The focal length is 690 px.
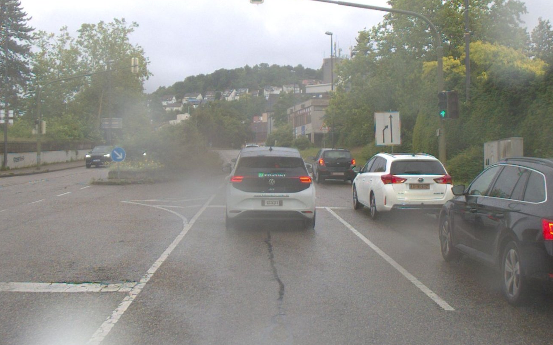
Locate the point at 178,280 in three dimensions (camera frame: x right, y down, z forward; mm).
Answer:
(-1145, 1203, 8092)

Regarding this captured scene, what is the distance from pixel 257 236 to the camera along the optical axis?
495 inches

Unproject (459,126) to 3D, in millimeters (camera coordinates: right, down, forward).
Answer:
(6629, -1588, 24842)

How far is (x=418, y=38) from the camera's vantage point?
4582 cm

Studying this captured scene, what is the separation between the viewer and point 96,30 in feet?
247

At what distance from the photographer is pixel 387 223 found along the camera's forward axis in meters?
14.6

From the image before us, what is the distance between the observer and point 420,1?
48.0 meters

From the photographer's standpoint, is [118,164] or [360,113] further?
[360,113]

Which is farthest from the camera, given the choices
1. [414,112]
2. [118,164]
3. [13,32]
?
[13,32]

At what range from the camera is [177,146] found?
31.6 meters

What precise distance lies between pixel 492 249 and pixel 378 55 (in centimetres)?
4332

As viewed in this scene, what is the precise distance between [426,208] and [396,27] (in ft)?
109

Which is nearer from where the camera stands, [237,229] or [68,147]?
[237,229]

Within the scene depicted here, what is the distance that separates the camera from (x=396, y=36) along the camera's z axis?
49.2 meters

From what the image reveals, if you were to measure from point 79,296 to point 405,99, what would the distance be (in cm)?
3211

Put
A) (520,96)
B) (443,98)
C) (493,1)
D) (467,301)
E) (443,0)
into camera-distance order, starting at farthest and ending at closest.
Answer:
(493,1), (443,0), (443,98), (520,96), (467,301)

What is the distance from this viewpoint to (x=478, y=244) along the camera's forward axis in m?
8.54

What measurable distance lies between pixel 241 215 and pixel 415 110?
23.8 metres

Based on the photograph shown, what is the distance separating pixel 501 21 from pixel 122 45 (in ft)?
147

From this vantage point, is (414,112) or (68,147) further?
(68,147)

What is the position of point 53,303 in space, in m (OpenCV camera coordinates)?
(-2.22, 1.25, 6.93)

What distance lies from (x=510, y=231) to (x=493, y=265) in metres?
0.77

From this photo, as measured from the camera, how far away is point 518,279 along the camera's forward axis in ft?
23.4
